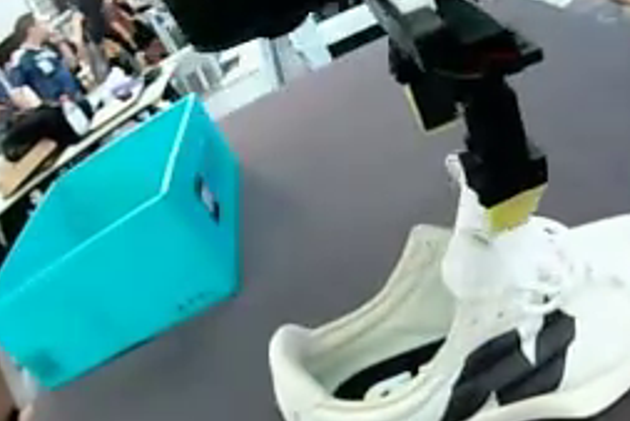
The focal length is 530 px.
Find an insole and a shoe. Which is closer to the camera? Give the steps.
Insole: pixel (357, 384), depth ≈ 34.1 cm
Shoe: pixel (491, 335), depth ≈ 27.3 cm
Compare the depths: 27.3 < 34.1
Closer to the camera: shoe
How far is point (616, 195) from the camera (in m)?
0.44
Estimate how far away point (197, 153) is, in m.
0.63
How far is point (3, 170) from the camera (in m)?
1.89
